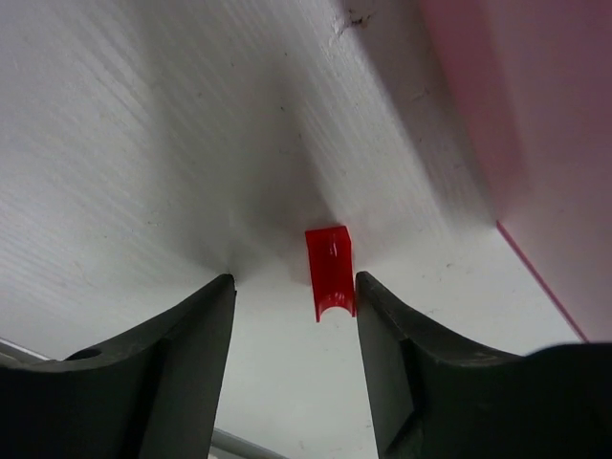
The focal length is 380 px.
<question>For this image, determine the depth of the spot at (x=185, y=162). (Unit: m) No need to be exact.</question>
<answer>0.11 m</answer>
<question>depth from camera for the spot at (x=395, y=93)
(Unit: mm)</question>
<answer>109 mm</answer>
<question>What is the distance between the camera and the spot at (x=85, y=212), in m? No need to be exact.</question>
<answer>0.12 m</answer>
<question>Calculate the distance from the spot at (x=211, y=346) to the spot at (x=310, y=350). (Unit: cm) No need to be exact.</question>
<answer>9 cm</answer>
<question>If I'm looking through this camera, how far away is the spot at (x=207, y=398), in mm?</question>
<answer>110 mm</answer>
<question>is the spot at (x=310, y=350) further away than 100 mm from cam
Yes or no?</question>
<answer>yes</answer>
